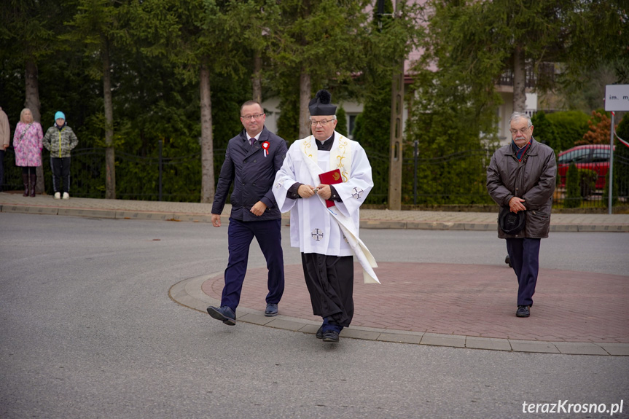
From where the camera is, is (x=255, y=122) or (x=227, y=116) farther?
(x=227, y=116)

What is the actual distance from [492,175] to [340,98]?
47.4 ft

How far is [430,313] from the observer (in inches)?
264

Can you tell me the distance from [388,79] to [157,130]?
20.5ft

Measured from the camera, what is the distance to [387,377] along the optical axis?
4.85 m

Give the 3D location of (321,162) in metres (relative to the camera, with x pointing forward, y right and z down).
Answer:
(5.83, 0.06, -0.36)

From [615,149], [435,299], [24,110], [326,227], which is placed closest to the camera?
[326,227]

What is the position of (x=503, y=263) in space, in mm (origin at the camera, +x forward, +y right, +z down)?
(10172, 2526, 722)

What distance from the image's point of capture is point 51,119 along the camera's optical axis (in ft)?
69.9

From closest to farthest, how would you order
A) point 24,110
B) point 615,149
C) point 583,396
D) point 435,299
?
point 583,396 < point 435,299 < point 24,110 < point 615,149

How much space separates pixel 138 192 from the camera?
2009 cm

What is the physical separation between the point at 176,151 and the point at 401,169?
6176 mm

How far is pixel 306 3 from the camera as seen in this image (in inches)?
701

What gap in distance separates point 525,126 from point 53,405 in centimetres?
453

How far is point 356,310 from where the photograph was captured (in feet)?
22.6

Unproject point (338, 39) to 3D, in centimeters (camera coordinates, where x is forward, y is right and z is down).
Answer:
(1669, 53, -373)

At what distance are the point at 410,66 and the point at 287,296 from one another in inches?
676

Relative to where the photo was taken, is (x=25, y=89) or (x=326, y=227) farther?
(x=25, y=89)

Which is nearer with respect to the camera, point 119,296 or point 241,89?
point 119,296

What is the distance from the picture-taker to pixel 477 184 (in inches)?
773

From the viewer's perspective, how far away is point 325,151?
19.1 ft

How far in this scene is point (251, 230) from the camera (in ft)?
21.2

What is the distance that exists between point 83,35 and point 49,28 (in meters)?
1.47
